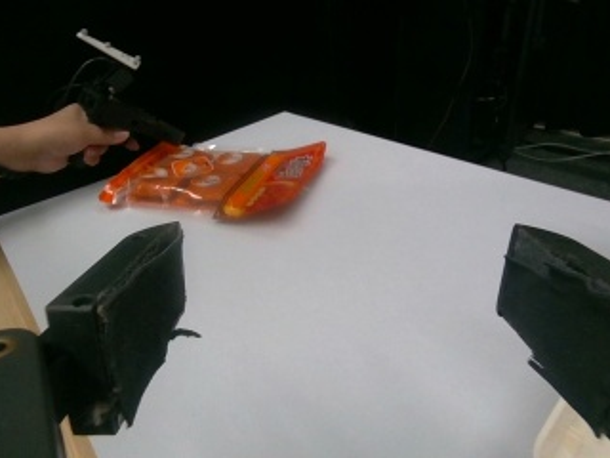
Which one is farther, camera-wise: the surface at <450, 35> or the bag at pixel <212, 176>?

Checking the surface at <450, 35> against the bag at pixel <212, 176>, the farther from the camera turns out to be the surface at <450, 35>.

How much distance separates the camera from the surface at <88, 222>?

From the viewpoint of this photo, the surface at <88, 222> is 20 inches away.

distance camera the surface at <332, 92>

The range from the camera to the surface at <332, 92> is 65 inches.

The surface at <69, 371> is it farther from camera than the surface at <460, 436>? (Y/N)

N

Give an estimate of the distance between the surface at <332, 92> and the bag at pixel <212, 176>.

A straight line from the surface at <332, 92> to the bag at pixel <212, 176> would be 49 inches long.

Work out how far the surface at <180, 170> is from the camera's viewpoint.

Along the camera's viewing axis, the surface at <180, 170> is 22 inches out.

is the surface at <492, 86> further away than 50 inches from cam
(Y/N)

Y

How far from the surface at <88, 222> is the surface at <492, 86>?

The real-world distance between the surface at <492, 86> and the surface at <88, 222> is approximately 70 inches.

